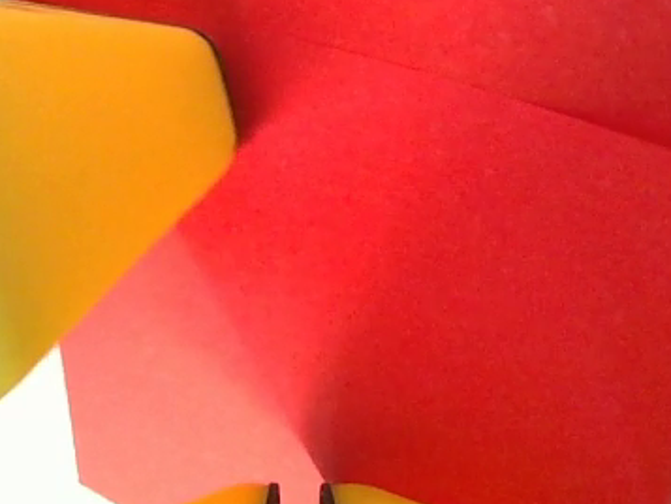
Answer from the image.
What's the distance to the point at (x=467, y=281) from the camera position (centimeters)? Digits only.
7.9
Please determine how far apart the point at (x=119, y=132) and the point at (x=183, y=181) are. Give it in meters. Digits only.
0.010
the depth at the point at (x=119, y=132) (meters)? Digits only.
0.069
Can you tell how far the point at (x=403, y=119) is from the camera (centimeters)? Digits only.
7.5
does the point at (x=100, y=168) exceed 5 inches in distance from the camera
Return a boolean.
False
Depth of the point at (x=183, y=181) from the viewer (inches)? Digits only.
3.0
